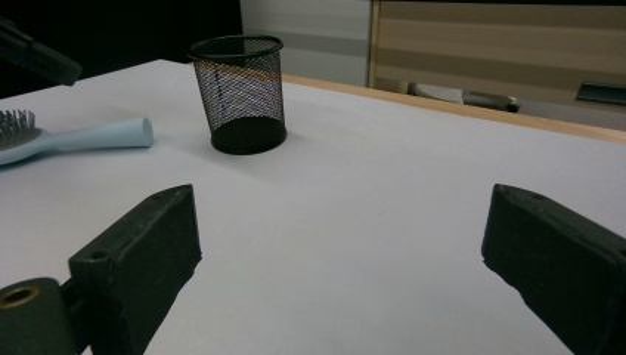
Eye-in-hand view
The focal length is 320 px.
Is the cup at (x=241, y=95) small enough across to fit a 16 centimeters opening? Reply YES or NO. YES.
What's the overall length of the cup at (x=241, y=95)? Use cm. Reply in plain English. around 12.6 centimeters
For this image, determine the depth of the cup at (x=241, y=95). Use cm. Reply in plain English. The cup at (x=241, y=95) sits about 29.1 centimeters away.
Please compute the straight-line distance between the cup at (x=241, y=95) and the brush at (x=74, y=136). Use cm. Reply in plain English. 18.8 centimeters
